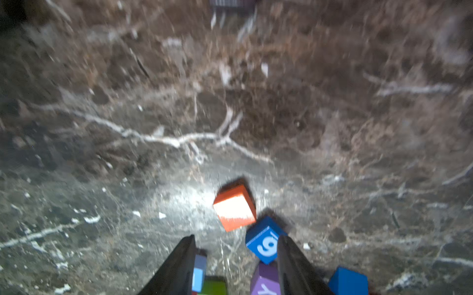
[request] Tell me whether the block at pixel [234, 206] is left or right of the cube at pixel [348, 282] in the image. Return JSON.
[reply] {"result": "left"}
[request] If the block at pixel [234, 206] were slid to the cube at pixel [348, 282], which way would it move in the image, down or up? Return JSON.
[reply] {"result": "down"}
